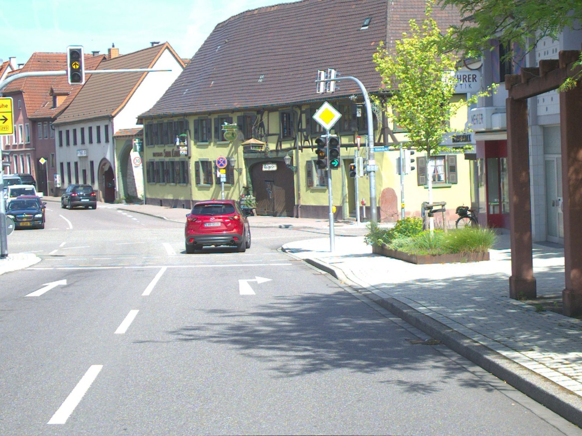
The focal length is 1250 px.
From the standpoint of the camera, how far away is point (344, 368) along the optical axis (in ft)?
38.2

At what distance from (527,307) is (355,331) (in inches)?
91.4

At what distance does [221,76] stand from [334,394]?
67.0m

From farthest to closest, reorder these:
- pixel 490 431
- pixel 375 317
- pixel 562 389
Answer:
1. pixel 375 317
2. pixel 562 389
3. pixel 490 431

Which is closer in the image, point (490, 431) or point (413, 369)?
point (490, 431)

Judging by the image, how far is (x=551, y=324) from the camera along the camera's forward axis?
1347 centimetres

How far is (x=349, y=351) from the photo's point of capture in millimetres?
12751

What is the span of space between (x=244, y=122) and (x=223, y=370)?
60469 millimetres

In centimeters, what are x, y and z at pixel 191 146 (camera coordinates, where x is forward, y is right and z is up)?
(7556, -606, 432)

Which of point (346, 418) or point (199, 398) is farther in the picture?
point (199, 398)

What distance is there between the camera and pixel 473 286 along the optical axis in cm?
2007

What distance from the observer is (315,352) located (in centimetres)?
1278

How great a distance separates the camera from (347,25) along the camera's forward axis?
67678 mm

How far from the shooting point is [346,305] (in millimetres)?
18349

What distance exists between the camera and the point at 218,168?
75771 millimetres

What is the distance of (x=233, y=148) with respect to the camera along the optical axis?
73.8m

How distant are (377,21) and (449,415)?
57.9 m

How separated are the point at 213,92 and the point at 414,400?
6726 cm

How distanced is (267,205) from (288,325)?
181ft

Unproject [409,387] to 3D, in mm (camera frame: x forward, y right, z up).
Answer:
(10406, 987, -1404)

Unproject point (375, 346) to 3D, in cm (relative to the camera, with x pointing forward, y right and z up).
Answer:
(1324, 90, -136)

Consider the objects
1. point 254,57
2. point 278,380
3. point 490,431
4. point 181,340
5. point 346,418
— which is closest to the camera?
point 490,431

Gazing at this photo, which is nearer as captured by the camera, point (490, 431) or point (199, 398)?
point (490, 431)
